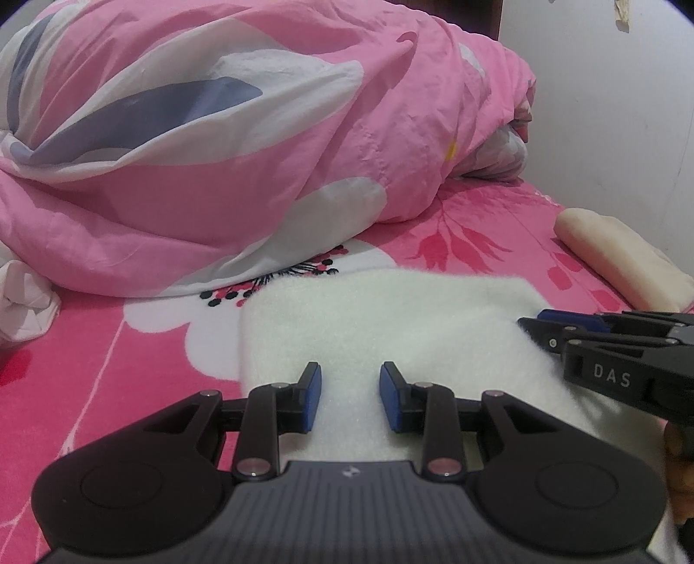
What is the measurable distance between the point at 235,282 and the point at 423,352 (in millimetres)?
175

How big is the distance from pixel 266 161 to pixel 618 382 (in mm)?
258

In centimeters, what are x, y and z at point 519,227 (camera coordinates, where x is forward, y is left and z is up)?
(45.1, -26.8, 11.2)

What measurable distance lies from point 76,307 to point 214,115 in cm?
21.2

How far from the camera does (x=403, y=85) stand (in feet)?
1.05

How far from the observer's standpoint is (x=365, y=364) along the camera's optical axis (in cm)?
16.4

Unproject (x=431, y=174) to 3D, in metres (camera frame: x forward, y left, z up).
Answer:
(0.361, -0.099, 0.149)

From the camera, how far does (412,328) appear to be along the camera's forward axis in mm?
184

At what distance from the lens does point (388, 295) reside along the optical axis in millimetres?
196

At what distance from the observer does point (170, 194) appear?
0.22 meters

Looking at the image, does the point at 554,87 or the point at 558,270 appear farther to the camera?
the point at 554,87

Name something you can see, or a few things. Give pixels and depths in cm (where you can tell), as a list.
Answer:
- crumpled pink flowered duvet [260, 143]: 21.4 cm
- folded cream cloth [620, 260]: 32.6 cm
- crumpled white cloth [26, 303]
- white wall [607, 108]
- pink floral bed sheet [108, 368]: 18.2 cm
- white fleece garment [390, 321]: 18.6 cm

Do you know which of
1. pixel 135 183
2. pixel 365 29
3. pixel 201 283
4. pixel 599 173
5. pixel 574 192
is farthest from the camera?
pixel 574 192

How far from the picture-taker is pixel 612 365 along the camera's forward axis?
0.11 m

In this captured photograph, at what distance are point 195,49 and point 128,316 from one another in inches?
8.90

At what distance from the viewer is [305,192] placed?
254 mm

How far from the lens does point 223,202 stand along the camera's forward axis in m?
0.23
